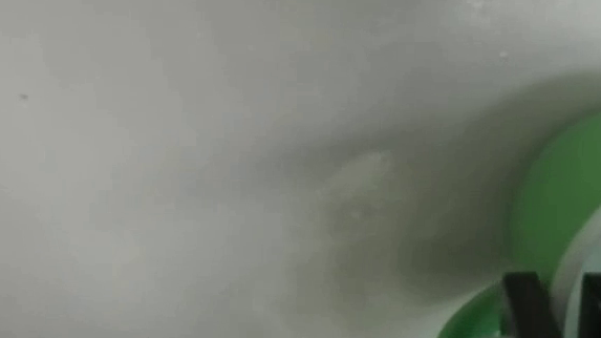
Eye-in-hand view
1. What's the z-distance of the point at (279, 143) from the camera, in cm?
Roughly 20.8 cm
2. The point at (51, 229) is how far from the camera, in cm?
Roughly 20.6 cm
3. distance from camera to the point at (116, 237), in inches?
Roughly 8.3 in
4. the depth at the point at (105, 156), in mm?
Roughly 206 mm
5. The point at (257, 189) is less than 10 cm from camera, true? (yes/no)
No
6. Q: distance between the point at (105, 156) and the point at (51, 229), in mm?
Roughly 23 mm
